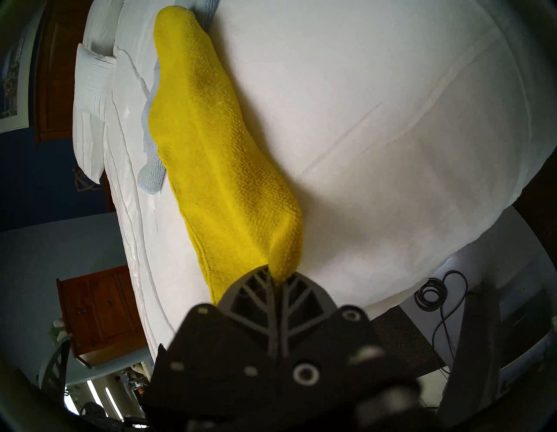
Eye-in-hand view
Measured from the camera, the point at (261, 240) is 11.6 cm away.
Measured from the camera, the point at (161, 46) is 16.7 cm away.
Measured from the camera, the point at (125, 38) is 55.8 cm away.
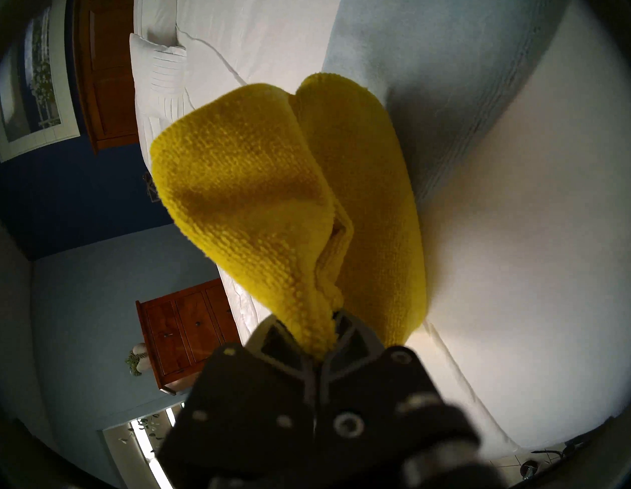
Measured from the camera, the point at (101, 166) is 165.8 cm away.
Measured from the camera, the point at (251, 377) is 6.4 cm away.
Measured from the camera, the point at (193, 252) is 243.0 cm away.
